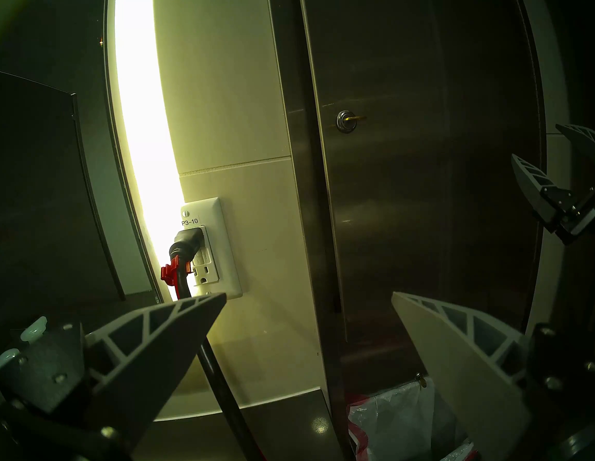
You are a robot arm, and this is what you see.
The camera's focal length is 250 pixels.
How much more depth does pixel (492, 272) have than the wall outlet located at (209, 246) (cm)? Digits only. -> 10.3
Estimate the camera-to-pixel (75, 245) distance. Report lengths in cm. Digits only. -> 23.1
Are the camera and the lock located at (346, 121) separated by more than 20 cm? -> Yes.
